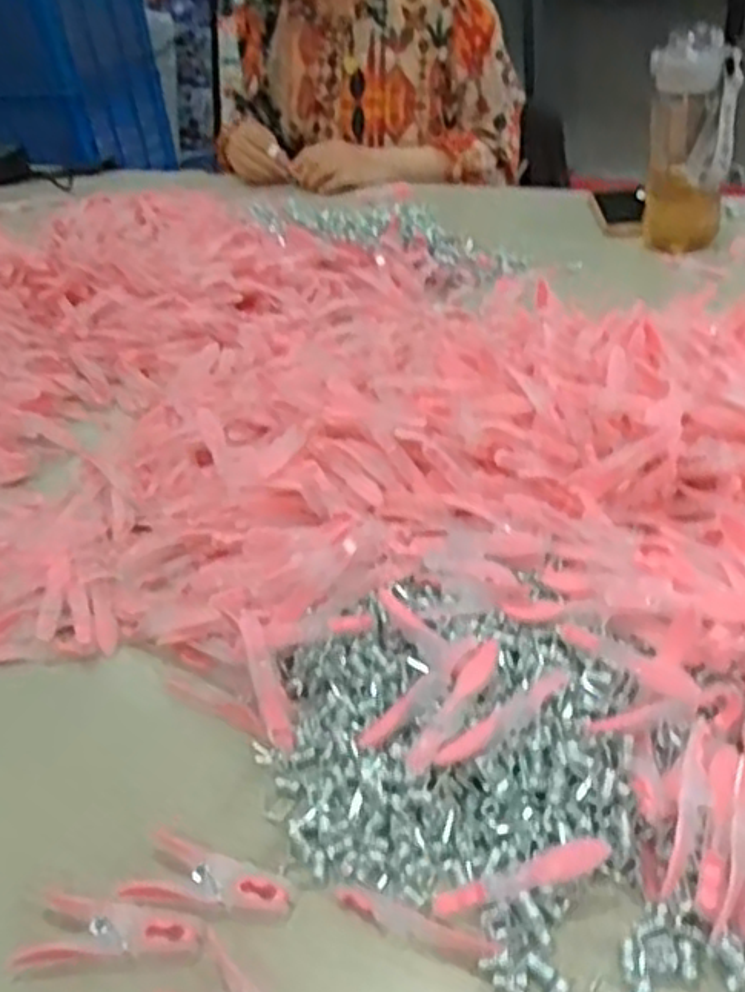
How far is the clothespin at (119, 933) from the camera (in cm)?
40.6
